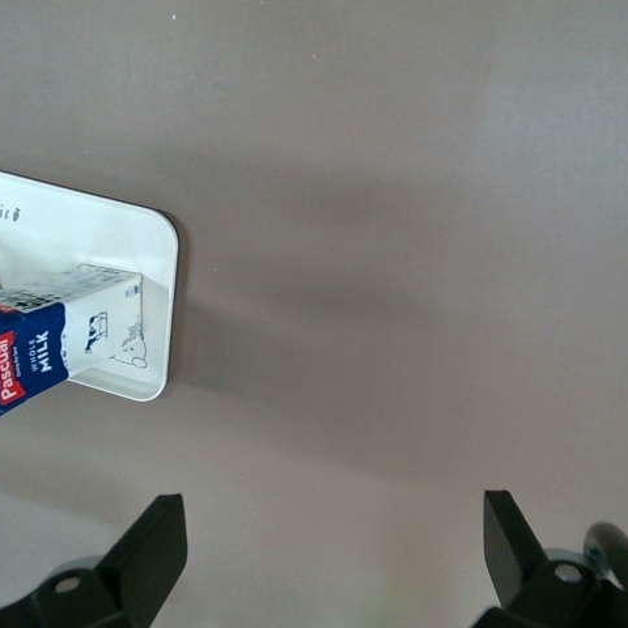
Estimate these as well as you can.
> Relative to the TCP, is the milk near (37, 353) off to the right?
no
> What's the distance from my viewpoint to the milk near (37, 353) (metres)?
0.416 m
